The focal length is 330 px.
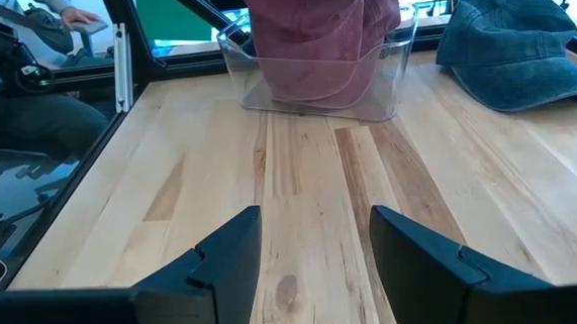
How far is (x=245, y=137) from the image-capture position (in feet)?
1.43

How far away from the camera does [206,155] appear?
1.354 feet

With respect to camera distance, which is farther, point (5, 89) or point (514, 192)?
point (5, 89)

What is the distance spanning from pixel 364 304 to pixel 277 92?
1.000 ft

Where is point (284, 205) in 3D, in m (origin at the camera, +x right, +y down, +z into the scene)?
(-0.004, 0.044, 0.333)

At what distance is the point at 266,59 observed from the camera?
0.43m

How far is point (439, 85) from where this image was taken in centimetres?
48.6

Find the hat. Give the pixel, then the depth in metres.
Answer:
(313,25), 0.380 metres

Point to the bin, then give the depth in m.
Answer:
(385, 76), 0.435 m

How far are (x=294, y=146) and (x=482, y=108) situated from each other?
0.831 ft

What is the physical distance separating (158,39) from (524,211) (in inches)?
24.71

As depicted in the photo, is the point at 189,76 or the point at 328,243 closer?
the point at 328,243

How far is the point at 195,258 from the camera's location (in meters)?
0.07

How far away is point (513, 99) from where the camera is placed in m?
0.41

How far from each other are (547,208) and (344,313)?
0.21 metres

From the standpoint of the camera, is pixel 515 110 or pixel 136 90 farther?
pixel 136 90

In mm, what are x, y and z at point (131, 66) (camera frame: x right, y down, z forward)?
(-278, -171, 580)

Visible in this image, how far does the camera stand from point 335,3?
14.20 inches

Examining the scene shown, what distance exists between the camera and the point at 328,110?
1.516 ft
